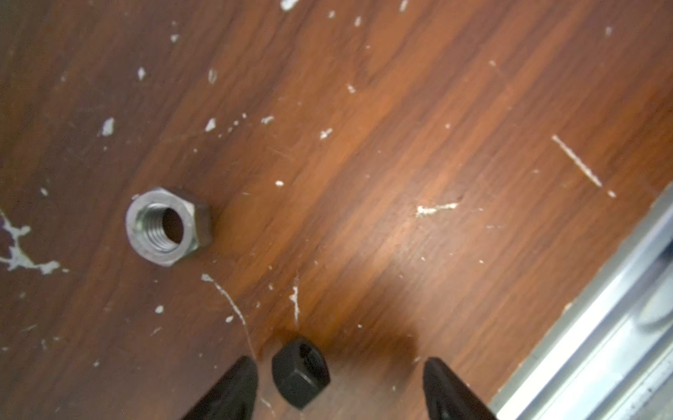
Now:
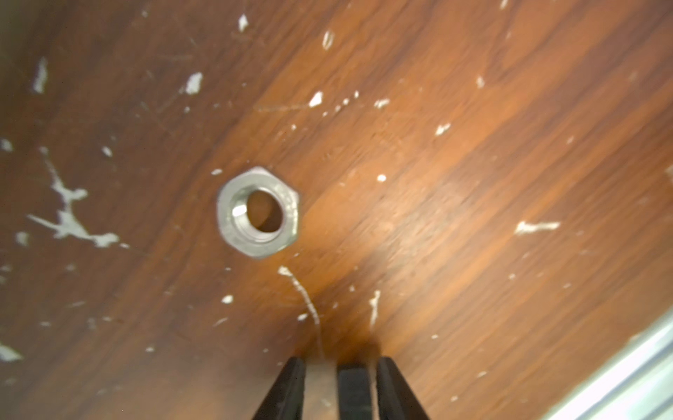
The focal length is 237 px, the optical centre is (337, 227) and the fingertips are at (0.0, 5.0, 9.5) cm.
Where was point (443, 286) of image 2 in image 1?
[357, 275]
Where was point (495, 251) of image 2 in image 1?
[400, 236]
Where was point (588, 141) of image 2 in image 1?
[465, 125]
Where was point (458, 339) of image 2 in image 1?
[384, 326]
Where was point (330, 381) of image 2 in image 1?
[267, 380]
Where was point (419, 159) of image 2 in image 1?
[310, 162]
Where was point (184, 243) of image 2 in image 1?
[115, 262]
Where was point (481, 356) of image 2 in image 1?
[412, 341]
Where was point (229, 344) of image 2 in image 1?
[166, 352]
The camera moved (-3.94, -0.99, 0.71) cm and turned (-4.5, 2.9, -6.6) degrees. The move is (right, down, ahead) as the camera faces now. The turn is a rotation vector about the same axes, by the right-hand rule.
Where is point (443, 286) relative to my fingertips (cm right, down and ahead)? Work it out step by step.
In image 1: (357, 275)
Lens distortion: small
Without the rotation = (357, 275) rotated by (4.5, -2.9, 6.6) degrees = (340, 257)
Disparity in x = 340 − 443 = -103 px
Pixels from centre = 340 − 337 = 3 px
Depth = (focal length × move right − pixels from centre × move ahead) / disparity = (237 × (-3.94) − 3 × 0.71) / (-103) = (-933.78 − 2.13) / (-103) = -935.91 / (-103) = 9.1 cm
Right of the camera ≈ 4.1 cm
Down from the camera ≈ 2.1 cm
From the fingertips = (right, down, depth) − fingertips = (4.1, 2.1, 9.1) − (0.0, 5.0, 9.5) = (4.1, -2.9, -0.4) cm
Between the fingers? no
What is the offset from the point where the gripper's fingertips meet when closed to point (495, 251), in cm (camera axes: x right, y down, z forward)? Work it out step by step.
In image 1: (400, 236)
Lens distortion: small
Without the rotation = (400, 236) rotated by (4.5, -2.9, 6.6) degrees = (387, 224)
Disparity in x = 387 − 495 = -108 px
Pixels from centre = 387 − 337 = 50 px
Depth = (focal length × move right − pixels from centre × move ahead) / disparity = (237 × (-3.94) − 50 × 0.71) / (-108) = (-933.78 − 35.5) / (-108) = -969.28 / (-108) = 9.0 cm
Right of the camera = (x − centre x) × depth / focal length = (495 − 337) × 9.0 / 237 = 6.0 cm
Down from the camera = (y − centre y) × depth / focal length = (251 − 227) × 9.0 / 237 = 0.9 cm
From the fingertips = (right, down, depth) − fingertips = (6.0, 0.9, 9.0) − (0.0, 5.0, 9.5) = (6.0, -4.1, -0.5) cm
Between the fingers? no
